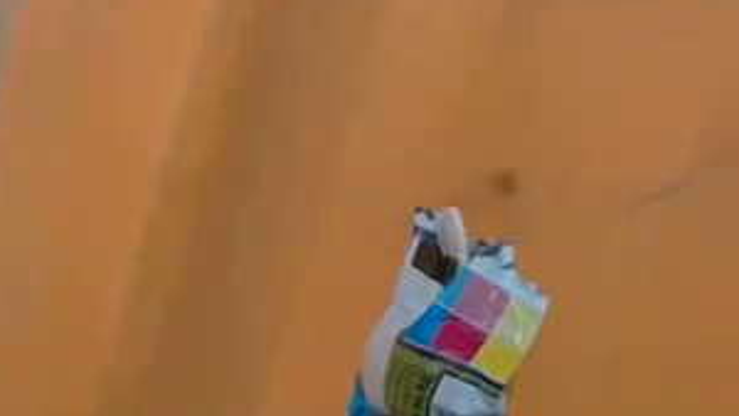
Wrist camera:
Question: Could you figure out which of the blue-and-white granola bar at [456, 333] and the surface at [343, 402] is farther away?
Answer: The more distant is the surface at [343, 402].

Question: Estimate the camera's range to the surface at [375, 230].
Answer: Depth: 16.7 cm.

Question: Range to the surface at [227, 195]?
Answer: I'd estimate 16.5 cm.

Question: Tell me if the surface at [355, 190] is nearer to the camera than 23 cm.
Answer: yes

